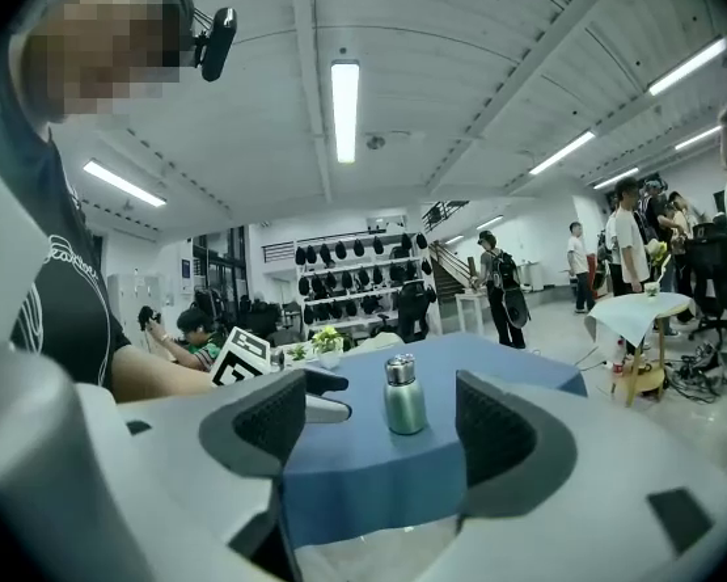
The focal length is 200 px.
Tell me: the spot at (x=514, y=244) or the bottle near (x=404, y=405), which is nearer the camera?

The bottle near (x=404, y=405), by the look of it.

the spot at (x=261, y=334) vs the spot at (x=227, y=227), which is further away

Probably the spot at (x=227, y=227).

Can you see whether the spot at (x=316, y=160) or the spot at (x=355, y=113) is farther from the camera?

The spot at (x=316, y=160) is deeper.

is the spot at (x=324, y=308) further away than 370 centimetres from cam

no

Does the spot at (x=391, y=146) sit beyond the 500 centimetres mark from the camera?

no

